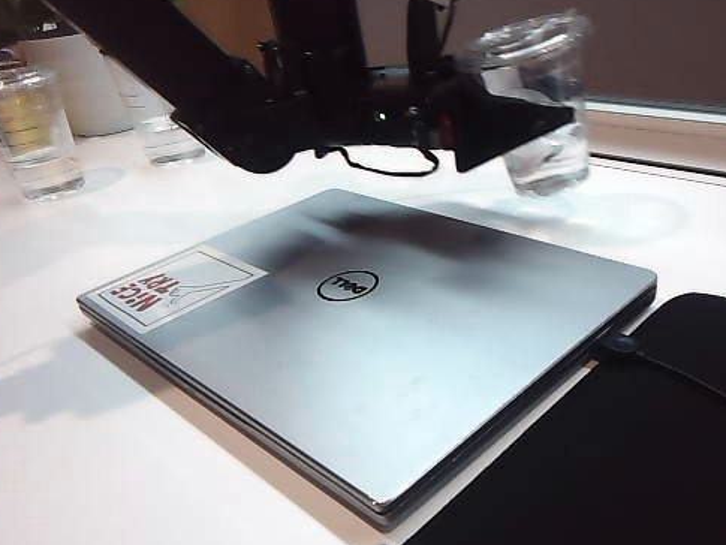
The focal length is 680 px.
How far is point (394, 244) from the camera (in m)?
0.491
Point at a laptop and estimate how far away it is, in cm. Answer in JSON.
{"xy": [371, 336], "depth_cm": 38.7}
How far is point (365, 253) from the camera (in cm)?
48.2
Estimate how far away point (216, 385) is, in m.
0.363
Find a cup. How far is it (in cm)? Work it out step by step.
Location: (23, 111)
Edge pixels: (10, 68), (45, 198)
Span in pixels = √((45 - 10)² + (198 - 68)²) = 135 px
Real span ≈ 13.2 cm
Depth = focal length · real span / span in pixels = 680 · 13.2 / 135 = 66.5 cm
